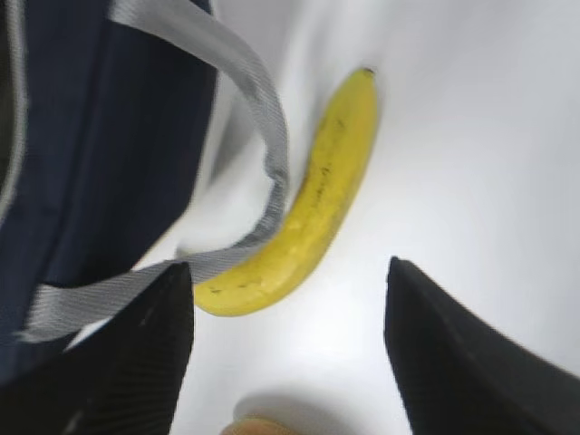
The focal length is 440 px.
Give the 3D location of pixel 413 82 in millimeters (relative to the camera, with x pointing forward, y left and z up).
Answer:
(337, -92, 89)

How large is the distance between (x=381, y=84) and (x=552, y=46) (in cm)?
11.9

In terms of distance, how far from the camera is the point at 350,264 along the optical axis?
0.34 metres

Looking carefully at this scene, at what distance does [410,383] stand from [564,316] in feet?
0.82

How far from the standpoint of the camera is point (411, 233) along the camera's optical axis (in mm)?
328

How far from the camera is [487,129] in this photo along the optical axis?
0.32m

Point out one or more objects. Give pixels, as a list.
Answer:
- banana (322, 195)

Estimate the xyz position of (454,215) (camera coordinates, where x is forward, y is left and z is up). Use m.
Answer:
(0.321, -0.117, -0.010)

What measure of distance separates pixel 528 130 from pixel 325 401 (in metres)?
0.24

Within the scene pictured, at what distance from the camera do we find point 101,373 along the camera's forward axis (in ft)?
0.23

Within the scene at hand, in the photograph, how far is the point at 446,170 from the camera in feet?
1.07

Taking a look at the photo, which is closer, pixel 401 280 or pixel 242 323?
pixel 401 280

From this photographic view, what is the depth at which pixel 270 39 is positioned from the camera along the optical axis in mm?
374

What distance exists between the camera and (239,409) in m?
0.35

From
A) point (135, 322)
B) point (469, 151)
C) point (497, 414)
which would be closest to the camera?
point (497, 414)

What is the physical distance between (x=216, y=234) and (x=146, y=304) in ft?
0.91

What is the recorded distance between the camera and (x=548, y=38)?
1.038 ft

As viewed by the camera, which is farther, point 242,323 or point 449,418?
point 242,323
